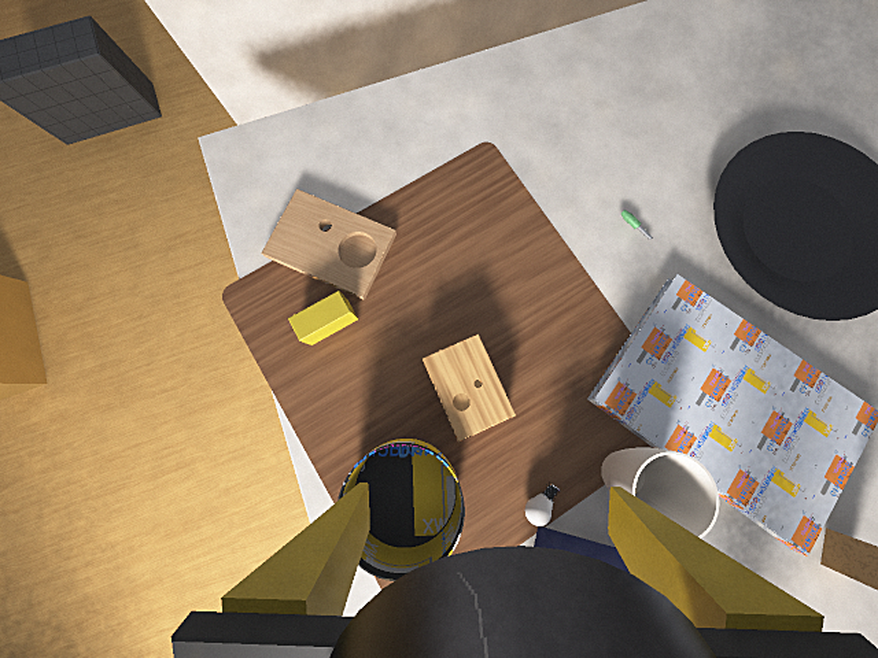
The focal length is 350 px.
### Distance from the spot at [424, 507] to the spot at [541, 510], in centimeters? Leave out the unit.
9.8

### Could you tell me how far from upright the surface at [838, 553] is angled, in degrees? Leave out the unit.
0

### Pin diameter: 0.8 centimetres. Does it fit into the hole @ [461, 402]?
yes

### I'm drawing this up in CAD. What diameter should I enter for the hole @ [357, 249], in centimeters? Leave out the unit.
3.7

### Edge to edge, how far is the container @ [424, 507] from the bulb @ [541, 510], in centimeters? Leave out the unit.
5.7

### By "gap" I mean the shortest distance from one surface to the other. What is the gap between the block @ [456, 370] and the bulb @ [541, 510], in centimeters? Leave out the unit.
6.6

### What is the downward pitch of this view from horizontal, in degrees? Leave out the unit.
80

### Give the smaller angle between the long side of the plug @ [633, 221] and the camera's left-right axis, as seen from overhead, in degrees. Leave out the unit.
48

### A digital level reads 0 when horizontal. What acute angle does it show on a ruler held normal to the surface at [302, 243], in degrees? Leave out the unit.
90

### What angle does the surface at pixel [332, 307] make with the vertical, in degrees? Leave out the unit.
90

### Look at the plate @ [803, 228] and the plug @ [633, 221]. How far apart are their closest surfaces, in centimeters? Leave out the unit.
5.4

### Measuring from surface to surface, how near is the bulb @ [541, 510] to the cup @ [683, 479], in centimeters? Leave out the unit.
3.8

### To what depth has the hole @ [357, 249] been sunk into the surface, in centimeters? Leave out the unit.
0.7

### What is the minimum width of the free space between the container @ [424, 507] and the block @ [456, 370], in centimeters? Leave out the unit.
1.7

